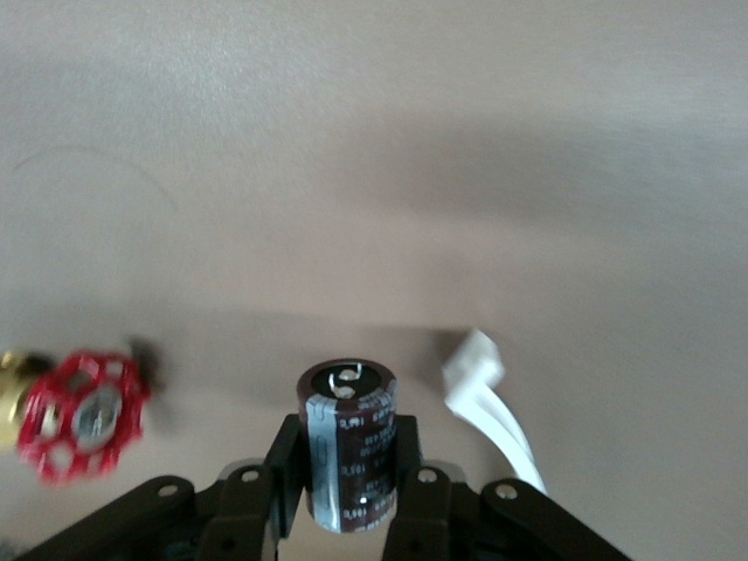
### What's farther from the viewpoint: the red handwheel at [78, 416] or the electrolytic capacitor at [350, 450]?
the red handwheel

